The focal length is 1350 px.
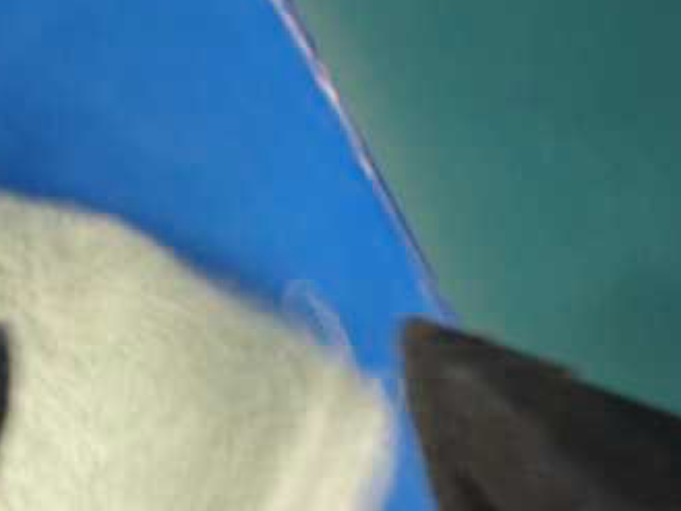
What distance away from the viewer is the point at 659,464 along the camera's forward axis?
10.2 cm

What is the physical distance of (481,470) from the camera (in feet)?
0.37

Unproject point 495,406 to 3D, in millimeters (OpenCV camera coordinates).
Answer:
(14, 13, 119)

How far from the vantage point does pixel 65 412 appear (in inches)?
8.78

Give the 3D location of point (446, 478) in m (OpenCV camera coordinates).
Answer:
(0.010, 0.021, 0.125)

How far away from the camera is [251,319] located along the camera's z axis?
0.24m

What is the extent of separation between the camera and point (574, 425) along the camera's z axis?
0.11 m

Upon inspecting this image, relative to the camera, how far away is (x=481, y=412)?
12.1cm

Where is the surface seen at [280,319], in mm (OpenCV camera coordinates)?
(-11, 12, 248)

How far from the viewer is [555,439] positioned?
4.25 inches

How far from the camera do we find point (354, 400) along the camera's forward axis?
0.830ft

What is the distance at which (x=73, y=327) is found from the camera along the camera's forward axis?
0.739 ft
